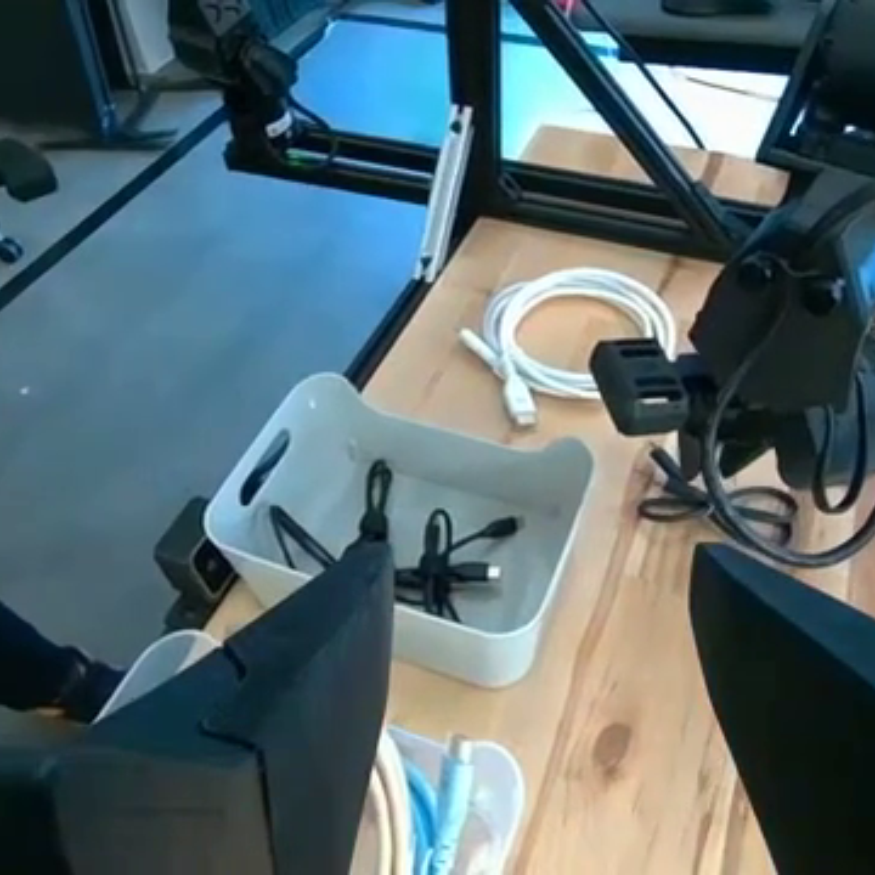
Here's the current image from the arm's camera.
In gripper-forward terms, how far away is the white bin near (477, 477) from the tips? about 38.4 centimeters
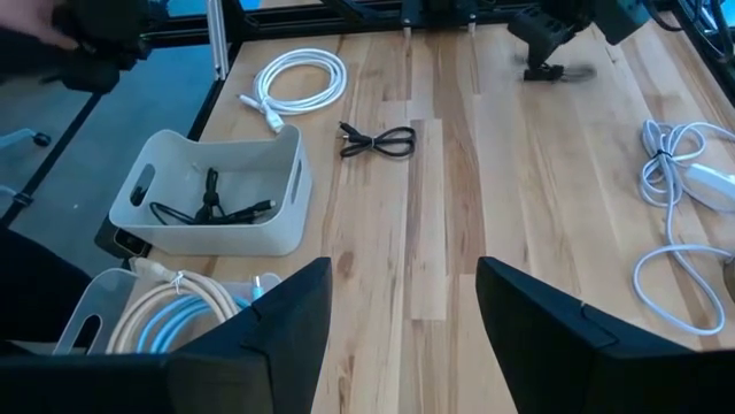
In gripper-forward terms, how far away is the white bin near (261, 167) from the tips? about 38.5 centimeters
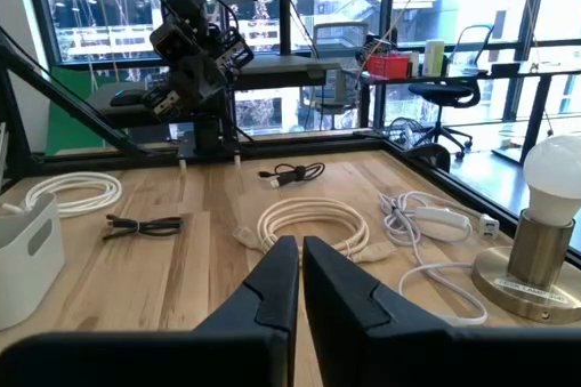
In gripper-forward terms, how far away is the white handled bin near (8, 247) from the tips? about 18.0 centimeters
